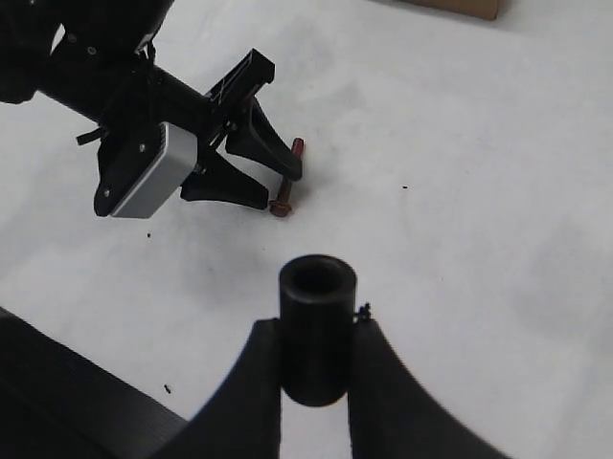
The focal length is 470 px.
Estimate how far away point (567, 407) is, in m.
0.335
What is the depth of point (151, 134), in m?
0.272
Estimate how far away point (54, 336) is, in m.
0.438
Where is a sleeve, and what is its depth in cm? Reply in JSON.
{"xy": [318, 306], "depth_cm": 9.7}
